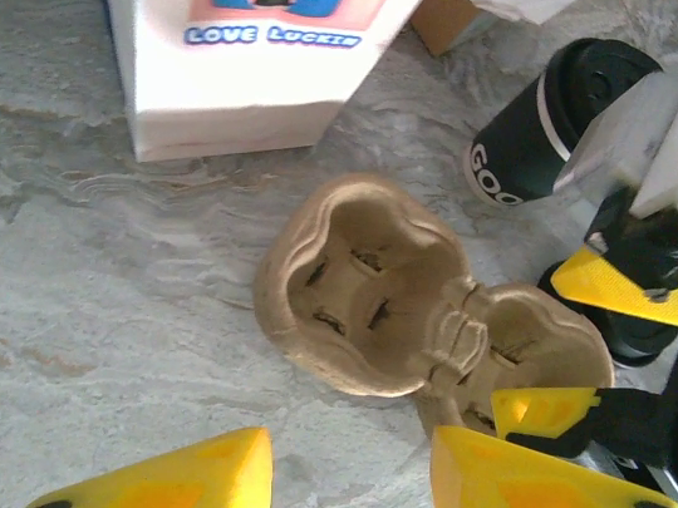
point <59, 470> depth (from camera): 243 millimetres
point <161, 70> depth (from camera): 212 millimetres
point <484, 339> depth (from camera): 271 millimetres
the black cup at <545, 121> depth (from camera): 290 millimetres
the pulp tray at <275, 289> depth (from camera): 233 millimetres
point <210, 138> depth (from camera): 290 millimetres
